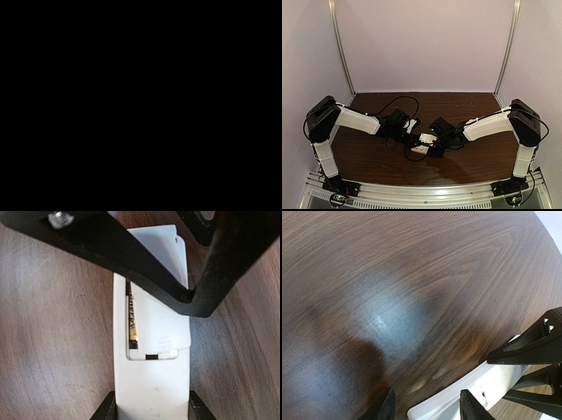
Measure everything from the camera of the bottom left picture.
How far forward, along the gripper's axis, is the skewed cover plate at pixel (163,327) from the tips of the jaws? Reply in plain English.
Answer:
Estimated 0.5 centimetres.
alignment move for the skewed cover plate at pixel (163,327)? Reply in plain English.
Answer:
0.4 centimetres right and 4.5 centimetres up, roughly.
Is 0.8 centimetres more than the distance from the fingertips to the remote control at pixel (152,400)?
Answer:
No.
